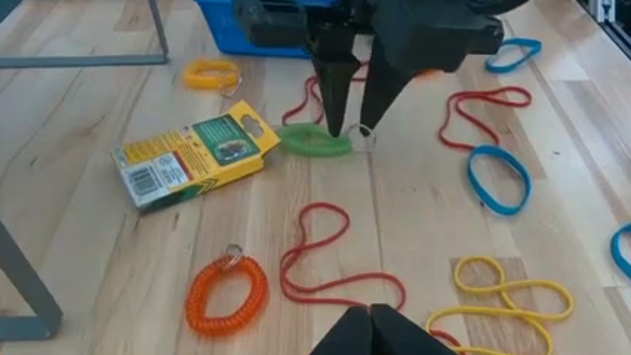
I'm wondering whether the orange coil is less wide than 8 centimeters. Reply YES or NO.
YES.

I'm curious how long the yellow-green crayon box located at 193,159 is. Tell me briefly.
Maybe 11.5 centimeters.

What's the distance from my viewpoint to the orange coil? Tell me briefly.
27.1 centimeters from the camera.

